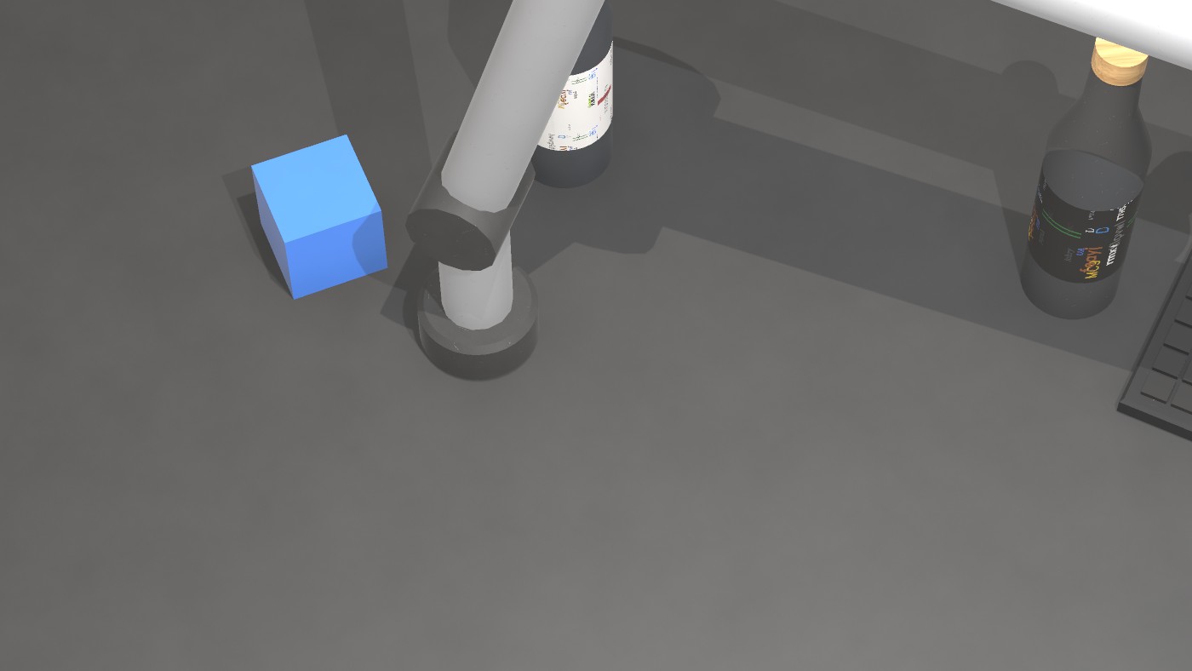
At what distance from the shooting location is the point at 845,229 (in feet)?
6.167

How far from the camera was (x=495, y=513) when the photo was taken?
1.772m

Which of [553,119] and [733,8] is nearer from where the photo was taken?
[553,119]

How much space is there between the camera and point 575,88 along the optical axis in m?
1.812

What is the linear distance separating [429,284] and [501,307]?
0.174 feet

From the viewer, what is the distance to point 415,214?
5.576 feet

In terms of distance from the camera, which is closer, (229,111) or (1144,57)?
(1144,57)

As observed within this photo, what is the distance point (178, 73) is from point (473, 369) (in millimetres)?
305

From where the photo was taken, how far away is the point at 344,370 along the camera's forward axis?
182.5cm

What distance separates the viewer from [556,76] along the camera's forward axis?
5.143 ft

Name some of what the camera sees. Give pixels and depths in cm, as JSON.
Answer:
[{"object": "cube", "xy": [320, 216], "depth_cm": 181.2}]

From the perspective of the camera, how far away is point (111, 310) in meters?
1.850

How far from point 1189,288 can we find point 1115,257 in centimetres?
6.6

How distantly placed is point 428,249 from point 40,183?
0.312 metres

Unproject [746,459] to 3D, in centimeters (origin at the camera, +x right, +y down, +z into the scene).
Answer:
(8.9, 7.3, 179.1)

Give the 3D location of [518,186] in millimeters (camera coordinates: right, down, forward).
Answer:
(-44, -85, 1714)

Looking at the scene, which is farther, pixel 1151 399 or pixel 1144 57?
pixel 1151 399

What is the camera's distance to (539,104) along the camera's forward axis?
1.592 m
